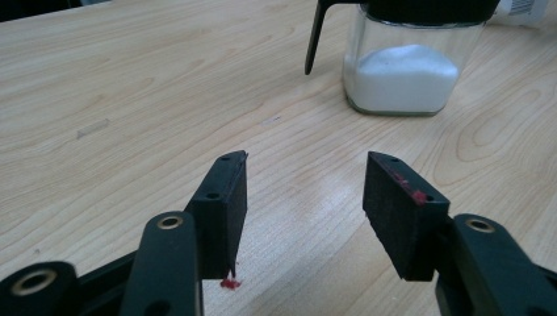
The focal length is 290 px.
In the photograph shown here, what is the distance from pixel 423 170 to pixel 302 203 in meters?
0.08

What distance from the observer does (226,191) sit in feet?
0.25

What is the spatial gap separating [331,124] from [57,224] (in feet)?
0.57

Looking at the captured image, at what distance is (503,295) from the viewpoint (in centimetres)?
4.7

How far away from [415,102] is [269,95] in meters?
0.11

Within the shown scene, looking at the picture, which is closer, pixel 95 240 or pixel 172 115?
pixel 95 240

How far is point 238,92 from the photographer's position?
0.23 metres

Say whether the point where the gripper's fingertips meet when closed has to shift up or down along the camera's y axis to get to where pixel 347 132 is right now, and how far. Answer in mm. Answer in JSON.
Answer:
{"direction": "up", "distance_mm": 25}

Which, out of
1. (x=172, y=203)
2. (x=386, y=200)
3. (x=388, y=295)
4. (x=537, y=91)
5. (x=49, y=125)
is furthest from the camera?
(x=537, y=91)

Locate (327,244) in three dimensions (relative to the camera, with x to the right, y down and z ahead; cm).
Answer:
(2.4, 4.2, 13.9)

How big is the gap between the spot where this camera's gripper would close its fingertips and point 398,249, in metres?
0.05

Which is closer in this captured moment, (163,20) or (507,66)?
(507,66)

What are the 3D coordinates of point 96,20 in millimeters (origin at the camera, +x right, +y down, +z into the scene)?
(-220, -166, 341)

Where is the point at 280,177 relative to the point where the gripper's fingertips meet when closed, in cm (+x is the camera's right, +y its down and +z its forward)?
(-0.9, 0.4, 5.6)

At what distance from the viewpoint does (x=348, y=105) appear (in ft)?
0.72

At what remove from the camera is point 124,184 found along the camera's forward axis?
6.50 inches

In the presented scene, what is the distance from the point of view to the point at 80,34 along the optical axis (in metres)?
0.31

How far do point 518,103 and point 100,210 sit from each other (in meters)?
0.30

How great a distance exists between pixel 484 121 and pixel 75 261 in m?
0.27

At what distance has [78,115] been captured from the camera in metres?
0.21

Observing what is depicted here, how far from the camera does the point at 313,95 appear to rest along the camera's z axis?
22.9 cm

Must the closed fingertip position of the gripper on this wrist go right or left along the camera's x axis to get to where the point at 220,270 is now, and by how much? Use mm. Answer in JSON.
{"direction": "left", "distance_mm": 25}

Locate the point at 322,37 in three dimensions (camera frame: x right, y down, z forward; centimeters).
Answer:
(4.7, -13.0, 30.7)

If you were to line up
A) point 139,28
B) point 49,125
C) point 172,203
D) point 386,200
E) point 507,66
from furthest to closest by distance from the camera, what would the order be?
point 139,28
point 507,66
point 49,125
point 172,203
point 386,200

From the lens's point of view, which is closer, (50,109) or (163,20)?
(50,109)

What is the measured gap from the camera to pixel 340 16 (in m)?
0.35

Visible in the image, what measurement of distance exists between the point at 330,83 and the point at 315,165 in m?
0.10
